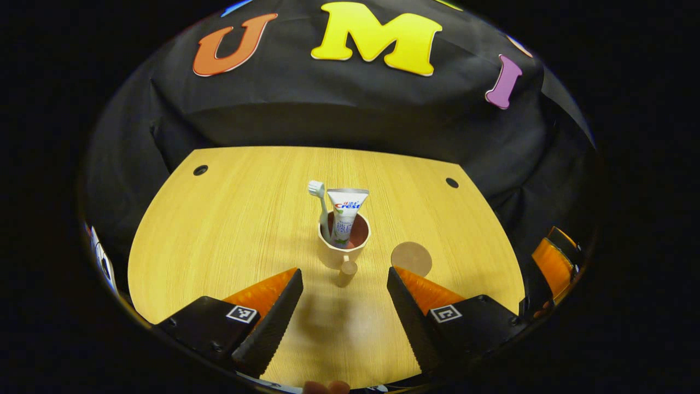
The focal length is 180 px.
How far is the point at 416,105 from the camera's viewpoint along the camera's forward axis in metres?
0.427

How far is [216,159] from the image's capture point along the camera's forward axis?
43.5 cm

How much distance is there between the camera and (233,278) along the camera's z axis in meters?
0.229

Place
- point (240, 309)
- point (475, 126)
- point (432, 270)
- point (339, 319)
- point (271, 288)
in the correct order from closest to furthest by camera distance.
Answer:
point (240, 309)
point (271, 288)
point (339, 319)
point (432, 270)
point (475, 126)

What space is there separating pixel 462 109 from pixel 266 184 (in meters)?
0.662

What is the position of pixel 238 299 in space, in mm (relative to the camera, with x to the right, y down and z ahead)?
(-72, 73, 79)

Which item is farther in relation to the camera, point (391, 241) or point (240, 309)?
point (391, 241)

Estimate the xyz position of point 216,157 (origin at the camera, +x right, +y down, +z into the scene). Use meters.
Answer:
(-0.438, -0.160, 0.442)

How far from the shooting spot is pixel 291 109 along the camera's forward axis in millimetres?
418

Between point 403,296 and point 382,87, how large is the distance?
516 millimetres

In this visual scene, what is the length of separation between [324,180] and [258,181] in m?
0.172

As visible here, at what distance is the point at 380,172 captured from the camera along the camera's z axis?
501mm

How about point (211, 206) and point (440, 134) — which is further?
point (440, 134)

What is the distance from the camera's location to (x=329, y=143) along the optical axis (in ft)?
1.759

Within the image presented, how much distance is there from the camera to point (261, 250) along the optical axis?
0.281 m

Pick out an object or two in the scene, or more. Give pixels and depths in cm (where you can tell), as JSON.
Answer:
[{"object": "tan cup", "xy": [342, 254], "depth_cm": 22.7}, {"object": "round brown coaster", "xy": [412, 258], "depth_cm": 31.5}, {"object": "white toothpaste tube", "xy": [345, 216], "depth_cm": 20.7}, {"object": "wooden desktop", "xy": [230, 230], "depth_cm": 29.4}, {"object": "black cloth wall", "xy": [350, 110], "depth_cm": 43.9}, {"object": "white toothbrush", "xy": [325, 220]}]

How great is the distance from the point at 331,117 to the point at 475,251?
57.4cm

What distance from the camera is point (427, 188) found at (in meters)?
0.483
